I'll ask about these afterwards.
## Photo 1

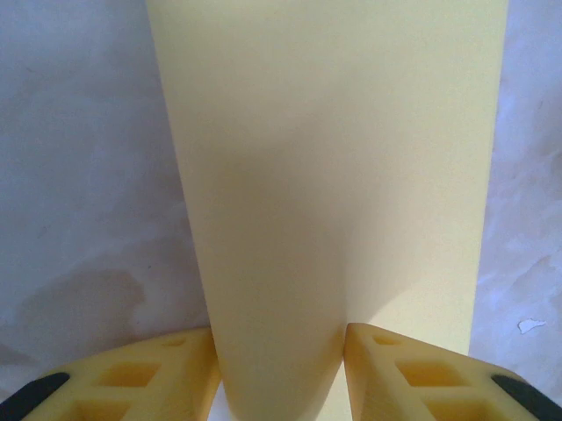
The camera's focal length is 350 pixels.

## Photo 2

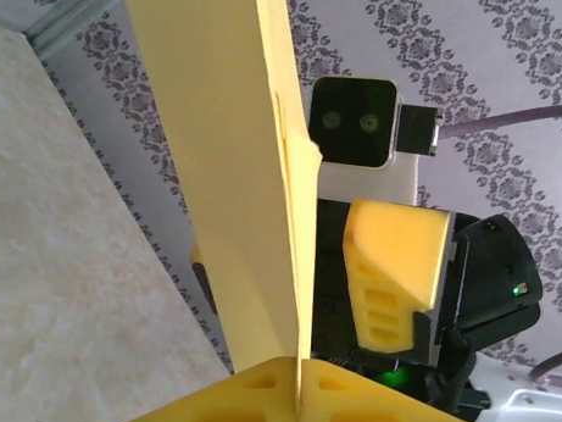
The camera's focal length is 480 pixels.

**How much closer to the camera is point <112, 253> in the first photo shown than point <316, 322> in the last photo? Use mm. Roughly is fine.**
130

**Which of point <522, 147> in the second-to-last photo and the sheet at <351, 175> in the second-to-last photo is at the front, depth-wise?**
sheet at <351, 175> in the second-to-last photo

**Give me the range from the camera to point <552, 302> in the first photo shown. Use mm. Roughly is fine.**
138

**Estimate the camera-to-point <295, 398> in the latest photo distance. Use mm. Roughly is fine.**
75

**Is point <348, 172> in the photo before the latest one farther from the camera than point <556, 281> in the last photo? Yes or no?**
No

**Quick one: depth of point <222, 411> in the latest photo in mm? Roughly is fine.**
73

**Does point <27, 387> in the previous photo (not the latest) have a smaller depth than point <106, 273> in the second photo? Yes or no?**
Yes

